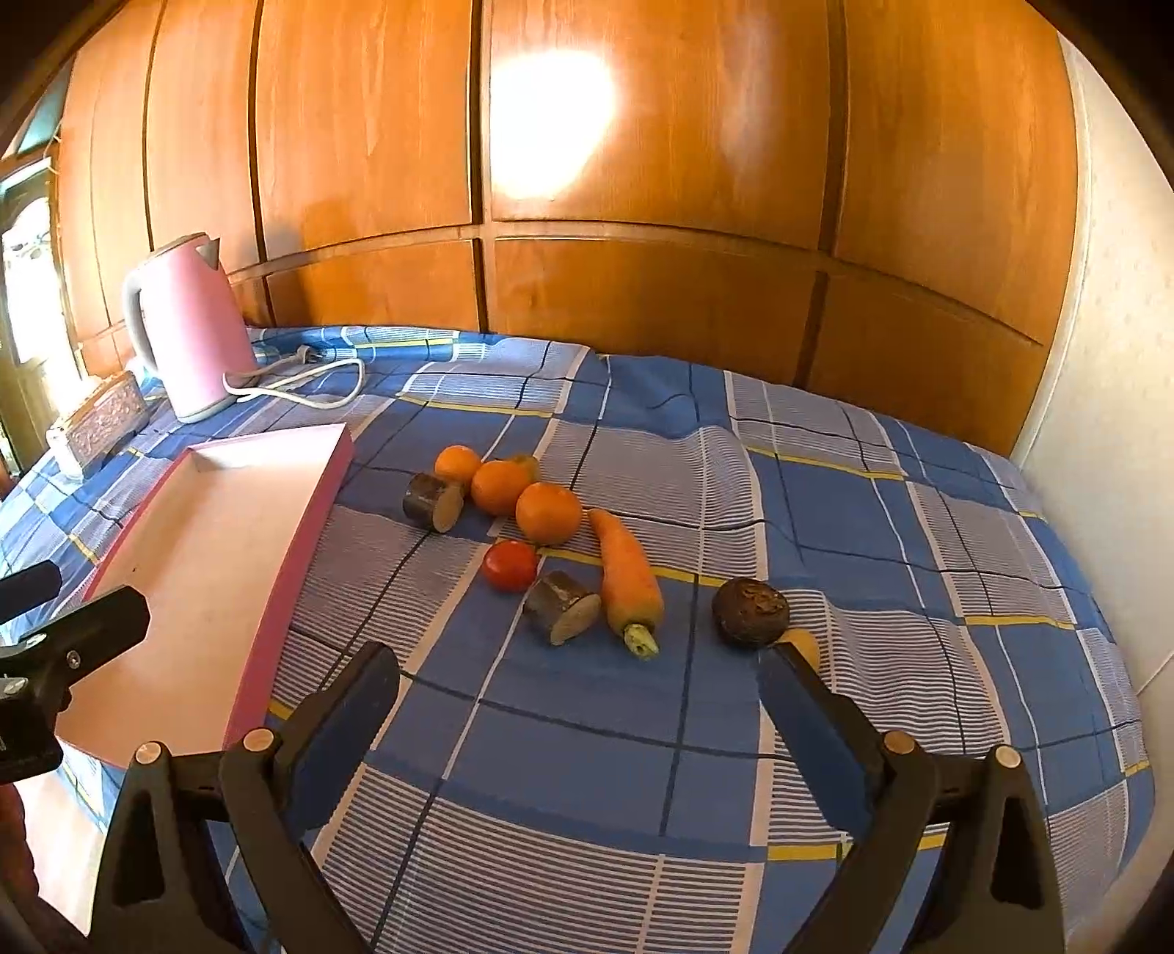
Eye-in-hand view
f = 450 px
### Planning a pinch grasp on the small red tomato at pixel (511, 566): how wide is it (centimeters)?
3.1 cm

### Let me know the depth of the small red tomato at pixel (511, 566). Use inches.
9.6 in

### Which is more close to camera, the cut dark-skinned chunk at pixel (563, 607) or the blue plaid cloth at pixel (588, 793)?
The blue plaid cloth

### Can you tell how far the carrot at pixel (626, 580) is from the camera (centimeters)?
22.7 cm

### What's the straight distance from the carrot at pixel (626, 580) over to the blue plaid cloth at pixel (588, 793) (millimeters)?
107 mm

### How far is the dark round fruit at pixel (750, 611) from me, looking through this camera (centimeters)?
21.7 cm

